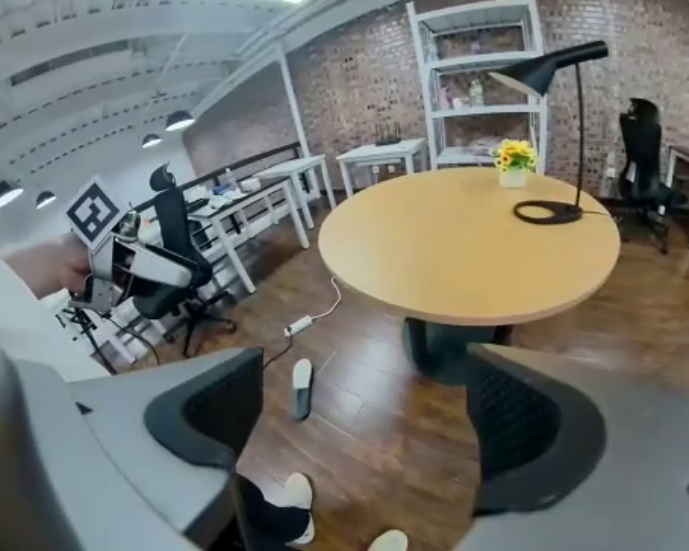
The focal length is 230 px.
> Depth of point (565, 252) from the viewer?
It's 17.3 in away.
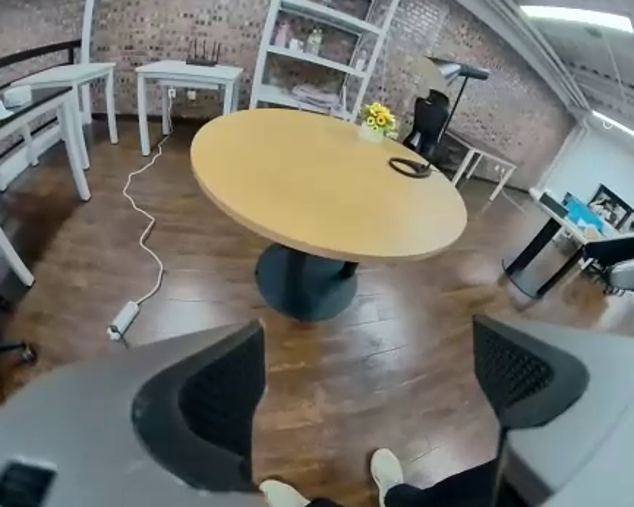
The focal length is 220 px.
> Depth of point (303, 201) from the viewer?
It's 22.9 in away.
